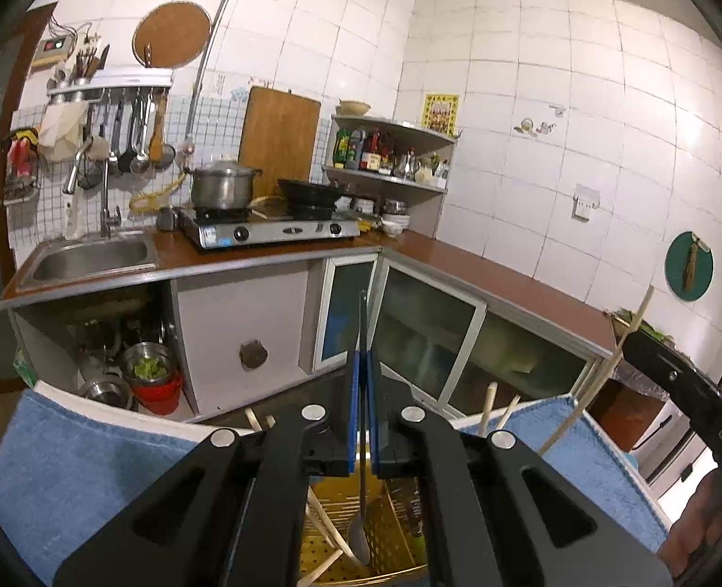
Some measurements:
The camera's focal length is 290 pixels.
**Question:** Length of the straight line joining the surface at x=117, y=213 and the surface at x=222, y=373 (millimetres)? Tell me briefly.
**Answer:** distance from the surface at x=117, y=213 to the surface at x=222, y=373 is roughly 766 millimetres

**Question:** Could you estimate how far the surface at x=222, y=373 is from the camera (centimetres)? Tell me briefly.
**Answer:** Seen from the camera, the surface at x=222, y=373 lies at a depth of 102.2 centimetres.

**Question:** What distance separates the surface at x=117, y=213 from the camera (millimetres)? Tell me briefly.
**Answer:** The range from the camera to the surface at x=117, y=213 is 786 millimetres.

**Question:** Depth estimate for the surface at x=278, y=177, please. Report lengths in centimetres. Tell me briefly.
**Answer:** From the viewpoint of this photo, the surface at x=278, y=177 is 136.5 centimetres away.

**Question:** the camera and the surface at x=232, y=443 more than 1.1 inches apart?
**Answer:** Yep

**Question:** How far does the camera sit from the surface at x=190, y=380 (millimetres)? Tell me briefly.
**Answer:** In camera coordinates, the surface at x=190, y=380 has a depth of 877 millimetres.

